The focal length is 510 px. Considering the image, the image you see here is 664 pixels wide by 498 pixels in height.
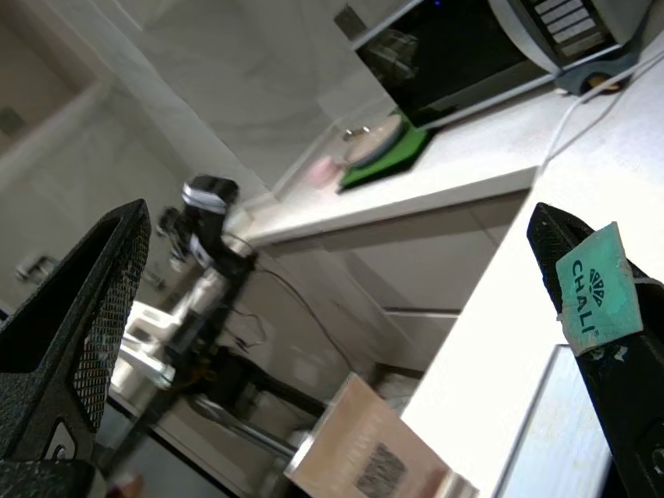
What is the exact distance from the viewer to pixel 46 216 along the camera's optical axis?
1.987 meters

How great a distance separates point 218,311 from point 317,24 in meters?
0.975

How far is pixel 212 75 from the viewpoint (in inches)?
68.08

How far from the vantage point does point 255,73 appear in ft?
5.937

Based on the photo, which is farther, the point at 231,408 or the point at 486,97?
the point at 231,408

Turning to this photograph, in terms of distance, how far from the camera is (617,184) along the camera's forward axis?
2.154 feet

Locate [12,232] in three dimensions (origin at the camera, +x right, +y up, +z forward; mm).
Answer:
(-1264, 65, 1917)

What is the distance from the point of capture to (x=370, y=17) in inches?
59.30

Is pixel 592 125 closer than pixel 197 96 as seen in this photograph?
Yes

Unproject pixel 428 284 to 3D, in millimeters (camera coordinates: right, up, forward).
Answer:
(245, -93, 1348)

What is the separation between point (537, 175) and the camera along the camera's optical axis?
79.8 centimetres

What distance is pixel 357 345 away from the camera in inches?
77.18

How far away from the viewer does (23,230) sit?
6.365 feet

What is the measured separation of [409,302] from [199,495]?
0.895 m

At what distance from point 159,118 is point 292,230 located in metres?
0.796

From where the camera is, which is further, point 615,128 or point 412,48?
point 412,48

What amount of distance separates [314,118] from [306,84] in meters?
0.126

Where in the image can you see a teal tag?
[599, 288]
